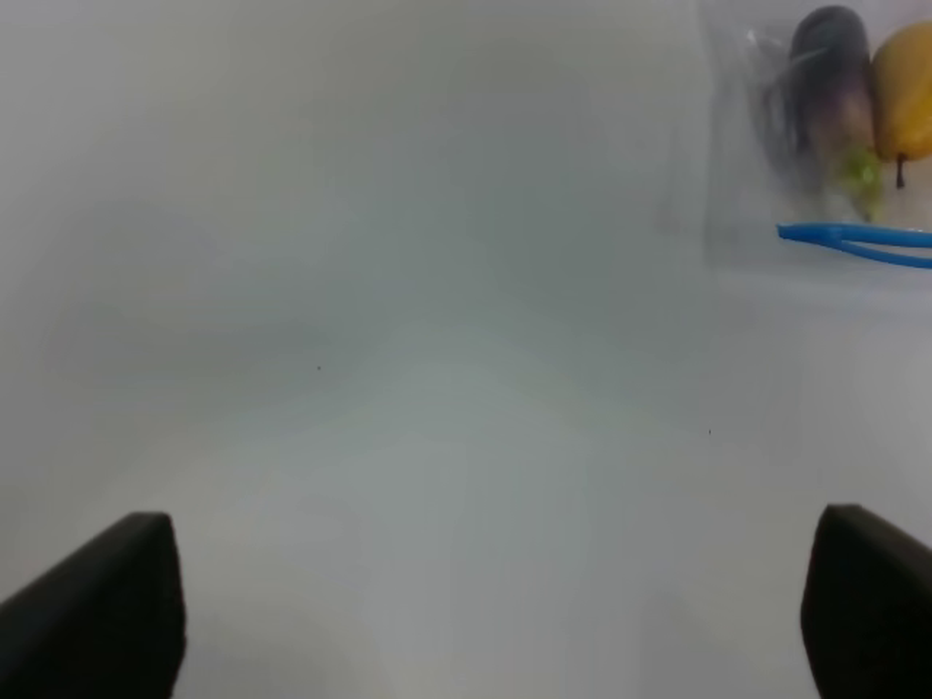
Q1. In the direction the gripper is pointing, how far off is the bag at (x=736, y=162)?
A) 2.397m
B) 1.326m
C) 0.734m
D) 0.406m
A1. D

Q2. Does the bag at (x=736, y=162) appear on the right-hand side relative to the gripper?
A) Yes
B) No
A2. A

